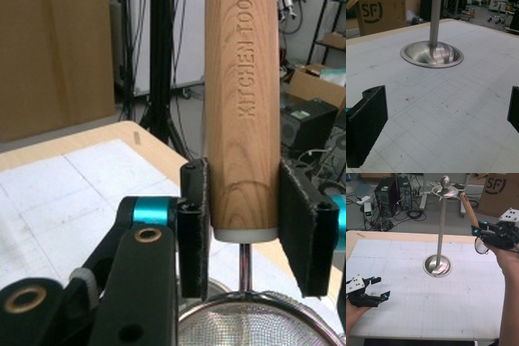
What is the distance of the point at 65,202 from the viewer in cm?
57.2

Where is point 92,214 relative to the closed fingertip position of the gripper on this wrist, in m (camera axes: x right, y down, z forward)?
(-0.156, 0.063, 0.441)

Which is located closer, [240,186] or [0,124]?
[240,186]

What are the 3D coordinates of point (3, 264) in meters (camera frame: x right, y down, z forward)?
(-0.233, 0.127, 0.464)

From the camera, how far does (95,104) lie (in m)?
2.120

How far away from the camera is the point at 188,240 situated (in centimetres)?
7.5

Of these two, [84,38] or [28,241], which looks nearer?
[28,241]

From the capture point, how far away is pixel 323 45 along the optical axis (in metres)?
2.742

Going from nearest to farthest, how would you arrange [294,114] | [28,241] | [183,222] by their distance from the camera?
[183,222] < [28,241] < [294,114]

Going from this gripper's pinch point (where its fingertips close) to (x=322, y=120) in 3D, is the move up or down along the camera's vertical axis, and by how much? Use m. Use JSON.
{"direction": "up", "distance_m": 0.299}

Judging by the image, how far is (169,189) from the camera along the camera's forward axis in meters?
0.610

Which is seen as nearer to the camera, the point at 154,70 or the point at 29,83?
the point at 154,70

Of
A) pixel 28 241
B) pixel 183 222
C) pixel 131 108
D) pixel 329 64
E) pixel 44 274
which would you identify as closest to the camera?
pixel 183 222

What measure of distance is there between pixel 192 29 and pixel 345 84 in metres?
1.321

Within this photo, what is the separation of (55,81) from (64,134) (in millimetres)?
317

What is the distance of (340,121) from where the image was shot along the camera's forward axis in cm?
161.5

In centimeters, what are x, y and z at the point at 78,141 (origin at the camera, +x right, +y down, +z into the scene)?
(-21.8, -7.3, 76.5)

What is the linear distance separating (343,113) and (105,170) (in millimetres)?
1589

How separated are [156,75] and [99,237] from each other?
110.9cm

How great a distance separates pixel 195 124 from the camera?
222.9 centimetres

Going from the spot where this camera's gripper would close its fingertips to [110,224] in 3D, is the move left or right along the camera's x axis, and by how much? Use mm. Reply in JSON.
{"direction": "left", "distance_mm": 123}

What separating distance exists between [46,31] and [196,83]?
133.1 cm

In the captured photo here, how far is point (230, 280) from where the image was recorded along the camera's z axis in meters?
0.443

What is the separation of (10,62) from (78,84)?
0.374m

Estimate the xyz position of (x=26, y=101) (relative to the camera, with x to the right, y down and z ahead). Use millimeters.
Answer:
(-813, -402, 1863)

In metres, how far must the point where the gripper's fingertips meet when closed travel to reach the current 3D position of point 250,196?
0.018

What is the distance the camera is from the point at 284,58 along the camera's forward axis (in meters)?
3.218
